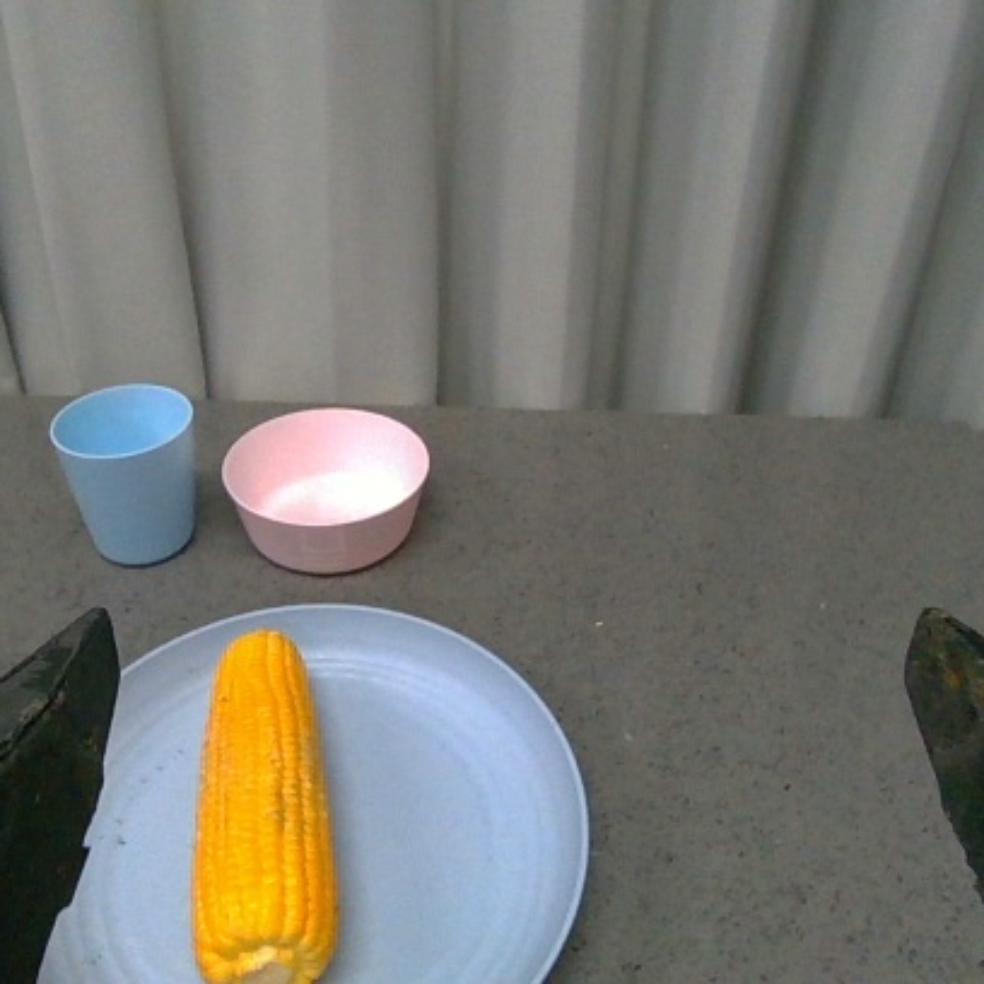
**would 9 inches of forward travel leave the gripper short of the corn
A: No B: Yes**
A

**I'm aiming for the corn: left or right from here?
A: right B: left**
B

